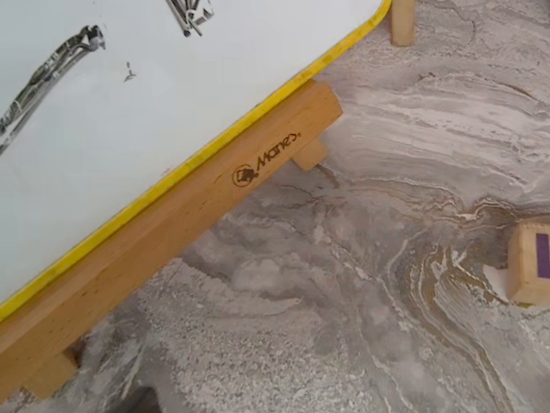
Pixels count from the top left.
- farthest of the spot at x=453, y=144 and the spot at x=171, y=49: the spot at x=453, y=144
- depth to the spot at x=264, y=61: 228 millimetres
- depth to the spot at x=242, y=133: 232 millimetres
